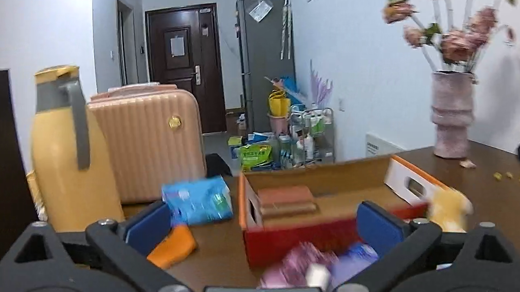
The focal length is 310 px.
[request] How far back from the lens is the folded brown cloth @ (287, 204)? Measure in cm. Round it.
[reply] 53 cm
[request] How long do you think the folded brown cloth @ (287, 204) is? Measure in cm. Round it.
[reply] 10 cm
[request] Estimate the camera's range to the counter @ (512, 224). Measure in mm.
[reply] 373 mm
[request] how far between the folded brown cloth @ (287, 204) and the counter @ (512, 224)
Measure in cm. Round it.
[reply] 41 cm
